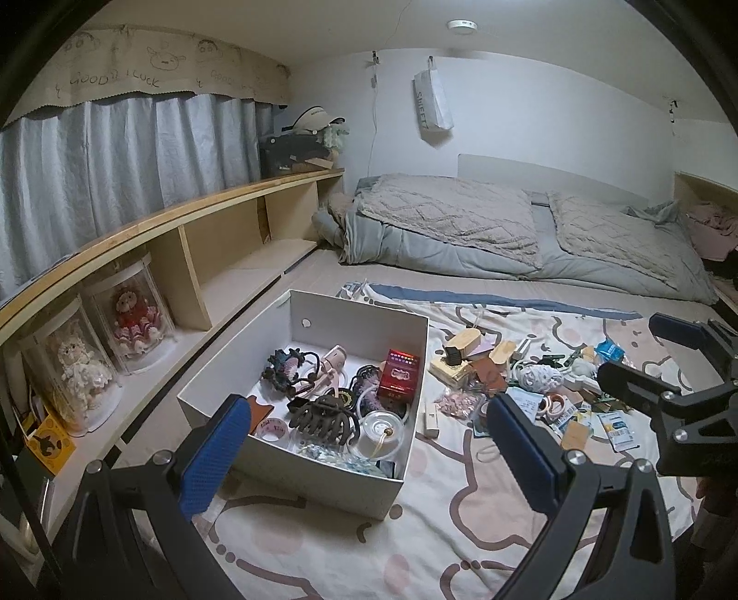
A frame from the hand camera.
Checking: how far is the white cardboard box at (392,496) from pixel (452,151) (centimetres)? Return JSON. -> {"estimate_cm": 134}
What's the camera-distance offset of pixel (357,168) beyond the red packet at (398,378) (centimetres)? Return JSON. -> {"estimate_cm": 84}
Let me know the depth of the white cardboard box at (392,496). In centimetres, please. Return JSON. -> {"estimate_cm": 23}
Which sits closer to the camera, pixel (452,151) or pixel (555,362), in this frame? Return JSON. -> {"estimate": "pixel (555,362)"}
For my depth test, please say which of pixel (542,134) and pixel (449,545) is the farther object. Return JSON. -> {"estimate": "pixel (542,134)"}
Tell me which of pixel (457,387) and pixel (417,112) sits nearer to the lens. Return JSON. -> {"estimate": "pixel (457,387)"}
